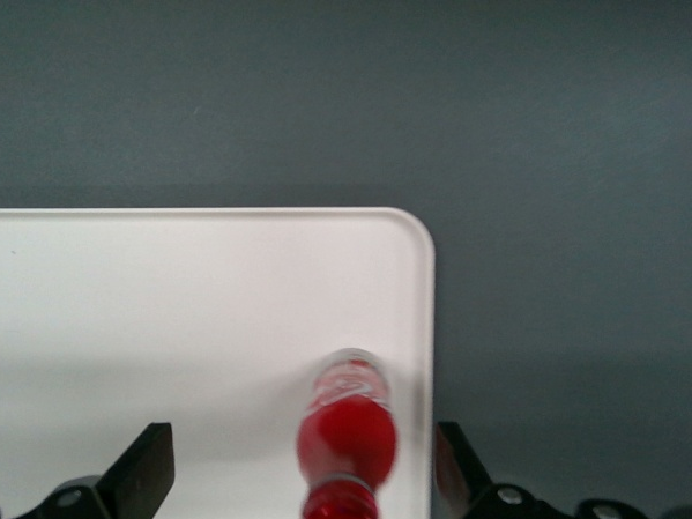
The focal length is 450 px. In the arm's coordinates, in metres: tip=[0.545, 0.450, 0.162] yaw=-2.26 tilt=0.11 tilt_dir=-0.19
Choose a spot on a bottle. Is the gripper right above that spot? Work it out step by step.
Bottle: pixel (347, 438)
Going straight down, the gripper lands at: (328, 340)
Offset right in the image ≈ 0.015 m
Offset up in the image ≈ -0.021 m
Image right, in the arm's axes = (cos(yaw), sin(yaw)) = (cos(-2.26), sin(-2.26)) = (-0.636, -0.772)
Image up, in the arm's axes = (-sin(yaw), cos(yaw)) = (0.772, -0.636)
Move = offset right × image right + offset up × image up = 0.015 × (-0.636, -0.772) + (-0.021) × (0.772, -0.636) = (-0.026, 0.002) m
Goal = tip + move = (0.545, 0.450) + (-0.026, 0.002) = (0.519, 0.452) m
Distance to move = √((-0.026)² + 0.002²) = 0.026 m
Lined up (within 0.02 m)? 0.026 ≥ 0.02, so no
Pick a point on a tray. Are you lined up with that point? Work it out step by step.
Tray: pixel (105, 323)
Going straight down, the gripper lands at: (328, 340)
Offset right in the image ≈ -0.173 m
Offset up in the image ≈ 0.015 m
Image right, in the arm's axes = (cos(yaw), sin(yaw)) = (cos(-2.26), sin(-2.26)) = (-0.636, -0.772)
Image up, in the arm's axes = (-sin(yaw), cos(yaw)) = (0.772, -0.636)
Move = offset right × image right + offset up × image up = -0.173 × (-0.636, -0.772) + 0.015 × (0.772, -0.636) = (0.122, 0.124) m
Goal = tip + move = (0.545, 0.450) + (0.122, 0.124) = (0.667, 0.574) m
Distance to move = √(0.122² + 0.124²) = 0.174 m
Lined up (within 0.02 m)? 0.174 ≥ 0.02, so no
